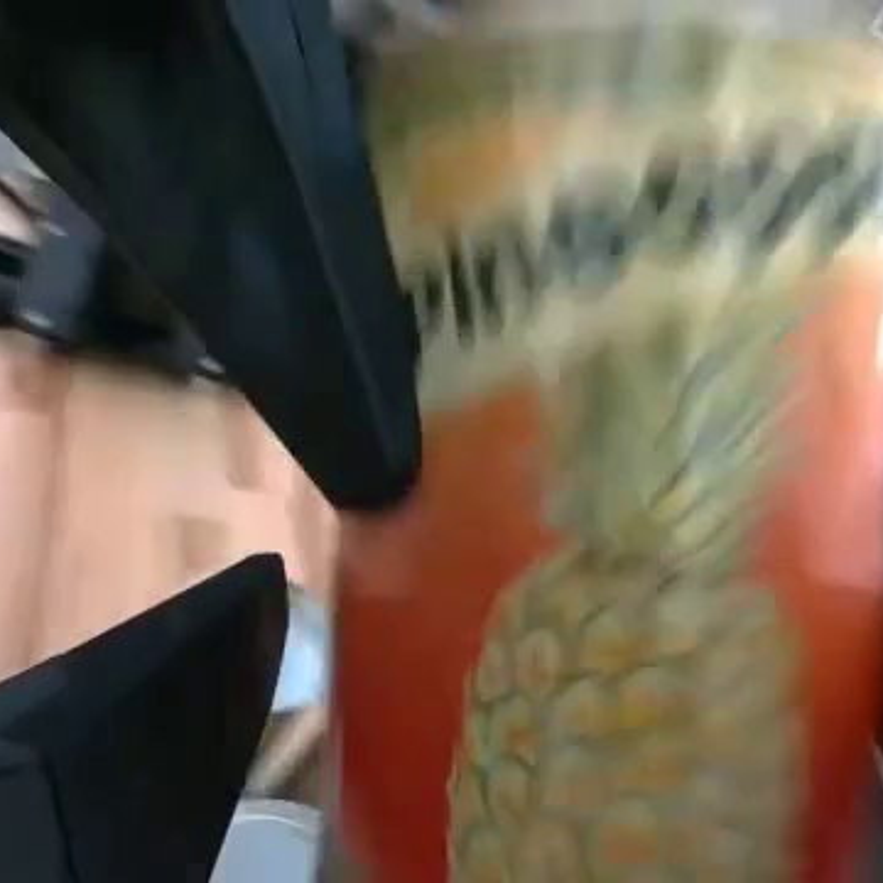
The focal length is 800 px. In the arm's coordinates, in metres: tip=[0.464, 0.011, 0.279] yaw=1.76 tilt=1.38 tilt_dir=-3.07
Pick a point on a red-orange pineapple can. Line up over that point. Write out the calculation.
Red-orange pineapple can: pixel (624, 491)
Where the gripper would land: (571, 579)
Error right in the picture ≈ -0.011 m (measured parallel to the ground, though from here the point appears right of the landing spot)
Error up in the picture ≈ -0.014 m (measured parallel to the ground, though from here the point appears above the landing spot)
Picture right, in the arm's axes = (cos(yaw), sin(yaw)) = (cos(1.76), sin(1.76)) = (-0.188, 0.982)
Picture up, in the arm's axes = (-sin(yaw), cos(yaw)) = (-0.982, -0.188)
Move = error right × picture right + error up × picture up = -0.011 × (-0.188, 0.982) + (-0.014) × (-0.982, -0.188) = (0.016, -0.008) m
Target = tip + move = (0.464, 0.011) + (0.016, -0.008) = (0.480, 0.003) m
Length of the move = √(0.016² + (-0.008)²) = 0.018 m
Lined up before moving (within 0.02 m)? 0.018 < 0.02, so yes
